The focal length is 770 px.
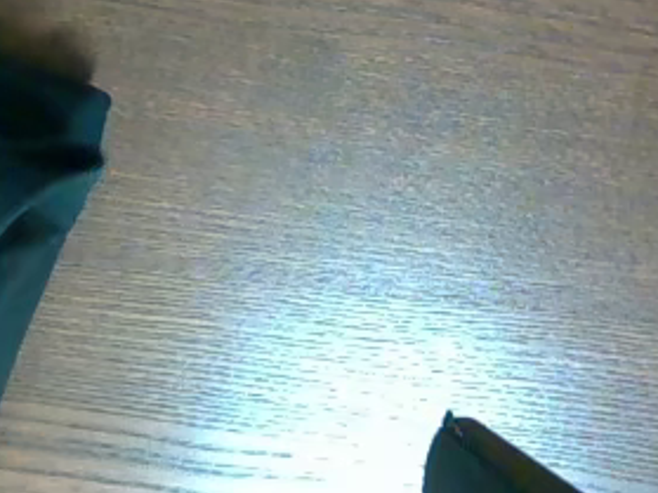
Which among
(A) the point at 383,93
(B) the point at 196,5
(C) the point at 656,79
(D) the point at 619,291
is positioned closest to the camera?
(B) the point at 196,5

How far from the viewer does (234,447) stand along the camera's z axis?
0.900 feet

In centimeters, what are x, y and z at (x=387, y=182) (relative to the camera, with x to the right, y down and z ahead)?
(1.8, -2.1, 25.2)

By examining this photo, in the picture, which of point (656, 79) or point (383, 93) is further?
point (656, 79)

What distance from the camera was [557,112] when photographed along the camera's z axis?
0.846 feet

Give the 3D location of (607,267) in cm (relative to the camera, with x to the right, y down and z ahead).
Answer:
(9.3, 0.6, 28.4)

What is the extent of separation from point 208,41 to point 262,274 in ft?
0.26

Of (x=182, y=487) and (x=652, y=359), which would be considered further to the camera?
(x=652, y=359)

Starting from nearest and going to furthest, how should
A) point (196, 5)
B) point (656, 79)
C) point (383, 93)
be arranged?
1. point (196, 5)
2. point (383, 93)
3. point (656, 79)

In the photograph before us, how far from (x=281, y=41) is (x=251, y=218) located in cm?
5.7

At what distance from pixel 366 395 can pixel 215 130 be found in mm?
109

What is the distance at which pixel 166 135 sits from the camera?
0.23 meters

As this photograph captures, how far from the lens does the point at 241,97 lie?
23.0cm

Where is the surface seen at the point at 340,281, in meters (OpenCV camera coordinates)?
(0.003, 0.011, 0.261)

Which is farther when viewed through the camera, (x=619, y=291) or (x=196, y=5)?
(x=619, y=291)

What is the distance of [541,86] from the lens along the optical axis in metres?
0.25

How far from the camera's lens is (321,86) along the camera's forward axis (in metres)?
0.23

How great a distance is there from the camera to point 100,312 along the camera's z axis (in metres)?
0.24

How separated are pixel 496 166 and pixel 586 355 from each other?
0.08 m

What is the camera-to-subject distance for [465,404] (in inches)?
11.45

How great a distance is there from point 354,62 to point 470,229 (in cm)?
7.0

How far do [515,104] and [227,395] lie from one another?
0.441 feet

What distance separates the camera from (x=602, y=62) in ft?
0.84
